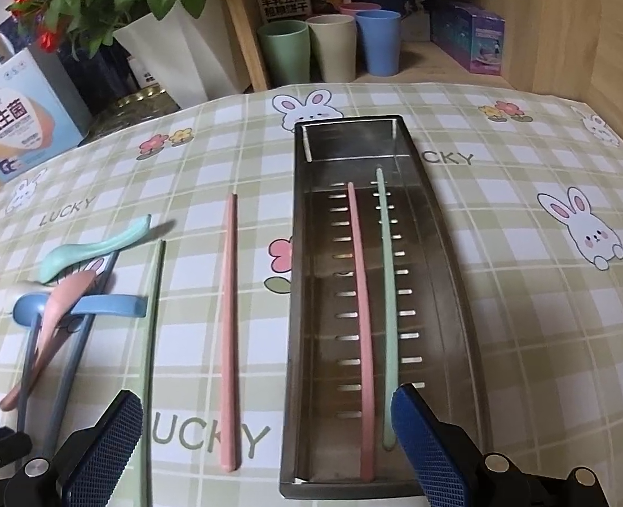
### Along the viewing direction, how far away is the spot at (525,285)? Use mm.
The depth is 218 millimetres.

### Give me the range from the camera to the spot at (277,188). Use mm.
Roughly 308 millimetres from the viewpoint.

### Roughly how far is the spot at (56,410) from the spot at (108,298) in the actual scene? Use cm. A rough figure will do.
Somewhere around 10 centimetres.

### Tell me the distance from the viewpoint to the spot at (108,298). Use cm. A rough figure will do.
Estimated at 23 centimetres.

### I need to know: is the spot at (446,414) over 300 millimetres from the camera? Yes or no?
No

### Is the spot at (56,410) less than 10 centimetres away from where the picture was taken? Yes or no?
No

